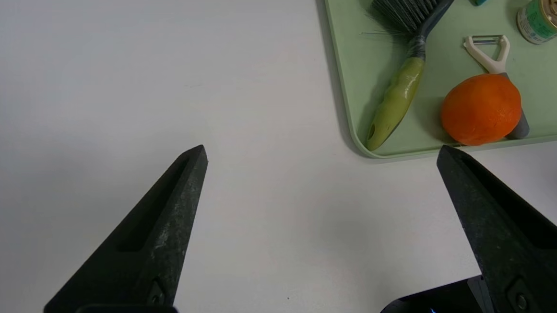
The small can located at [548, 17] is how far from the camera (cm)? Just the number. 40.4
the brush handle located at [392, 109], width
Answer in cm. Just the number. 2.7
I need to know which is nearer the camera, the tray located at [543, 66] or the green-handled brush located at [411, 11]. green-handled brush
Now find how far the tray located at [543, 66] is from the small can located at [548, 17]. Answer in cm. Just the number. 6.4
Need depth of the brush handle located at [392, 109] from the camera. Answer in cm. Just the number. 31.8
